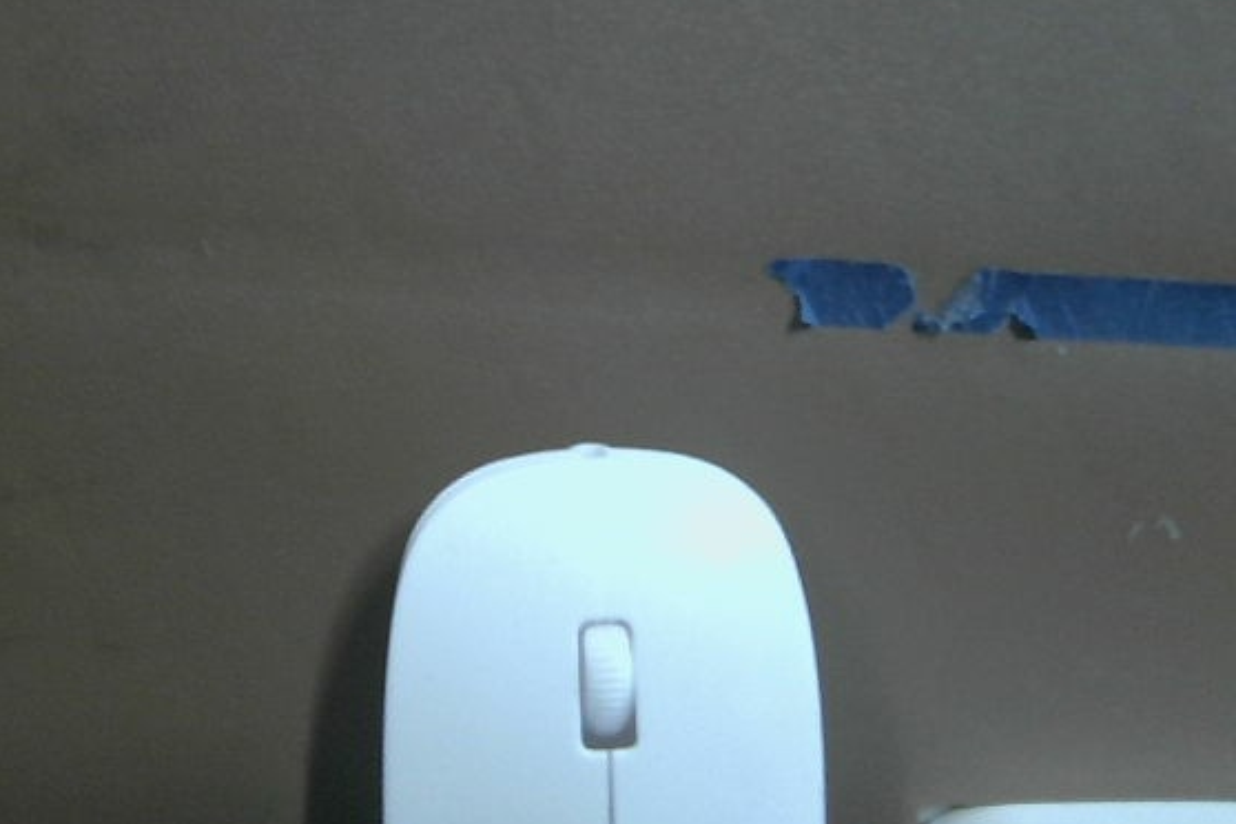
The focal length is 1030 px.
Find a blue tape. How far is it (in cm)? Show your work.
Pixel: (849, 293)
Opposite edges: (790, 291), (914, 297)
Size in pixels = sqrt((914 - 790)**2 + (297 - 291)**2) = 124 px
Real size ~ 1.9 cm
Distance = focal length * real size / size in pixels = 1030 * 1.9 / 124 = 15.8 cm
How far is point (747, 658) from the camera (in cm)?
13.4
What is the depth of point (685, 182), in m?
0.148
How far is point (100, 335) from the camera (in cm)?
14.5
